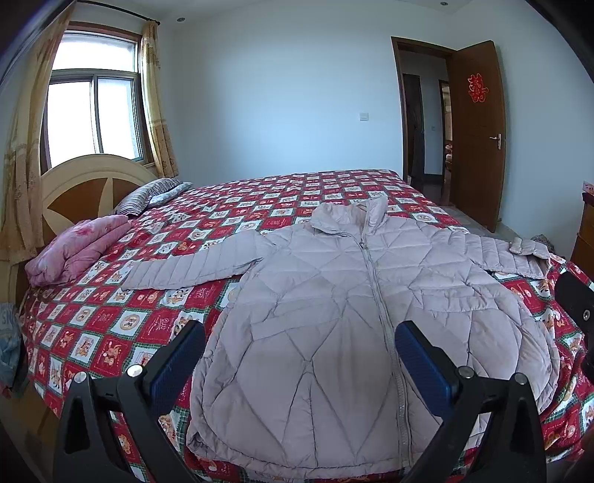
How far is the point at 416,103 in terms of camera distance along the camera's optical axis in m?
3.10

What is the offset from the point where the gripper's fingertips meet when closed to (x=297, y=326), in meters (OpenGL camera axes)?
(-0.003, -0.064, -0.184)

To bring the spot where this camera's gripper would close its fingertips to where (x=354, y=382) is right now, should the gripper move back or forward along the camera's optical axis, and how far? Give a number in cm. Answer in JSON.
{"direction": "forward", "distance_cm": 9.9}

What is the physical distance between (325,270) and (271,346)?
195 mm

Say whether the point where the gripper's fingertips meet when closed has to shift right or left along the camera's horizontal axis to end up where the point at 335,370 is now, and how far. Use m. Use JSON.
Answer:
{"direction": "right", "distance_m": 0.042}

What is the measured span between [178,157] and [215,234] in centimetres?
225.6

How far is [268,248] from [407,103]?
431.0 cm

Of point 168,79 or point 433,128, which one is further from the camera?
point 433,128

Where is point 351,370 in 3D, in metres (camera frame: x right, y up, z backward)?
(0.060, -0.136, -0.244)

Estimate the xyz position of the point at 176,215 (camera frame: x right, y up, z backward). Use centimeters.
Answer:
(-61.5, 20.2, -100.5)

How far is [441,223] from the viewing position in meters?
0.63

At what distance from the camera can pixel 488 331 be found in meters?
0.22

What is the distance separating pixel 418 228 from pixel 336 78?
7.292 ft

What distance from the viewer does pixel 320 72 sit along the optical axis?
6.019 ft

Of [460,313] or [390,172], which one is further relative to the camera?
[390,172]

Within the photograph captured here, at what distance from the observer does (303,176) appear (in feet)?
4.75

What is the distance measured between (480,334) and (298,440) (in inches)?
10.47

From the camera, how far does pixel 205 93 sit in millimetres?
1934

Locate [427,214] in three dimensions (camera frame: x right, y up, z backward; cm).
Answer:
(43.6, 14.4, -69.2)

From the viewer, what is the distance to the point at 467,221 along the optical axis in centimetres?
208.0

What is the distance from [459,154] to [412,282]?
285.8 cm

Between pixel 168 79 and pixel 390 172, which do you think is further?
pixel 168 79

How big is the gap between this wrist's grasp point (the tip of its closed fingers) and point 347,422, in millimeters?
165

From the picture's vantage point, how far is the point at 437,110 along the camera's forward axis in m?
3.08

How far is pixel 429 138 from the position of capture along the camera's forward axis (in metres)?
3.39

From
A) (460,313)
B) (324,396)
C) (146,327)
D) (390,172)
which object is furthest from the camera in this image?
(390,172)

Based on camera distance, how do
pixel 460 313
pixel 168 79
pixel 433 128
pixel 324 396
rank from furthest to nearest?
pixel 433 128
pixel 168 79
pixel 460 313
pixel 324 396
